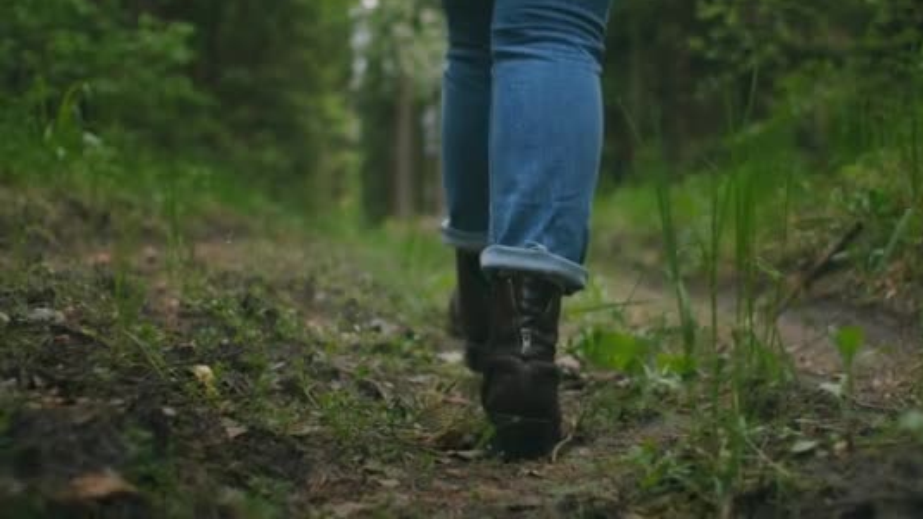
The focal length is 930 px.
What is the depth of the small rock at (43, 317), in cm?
164.6
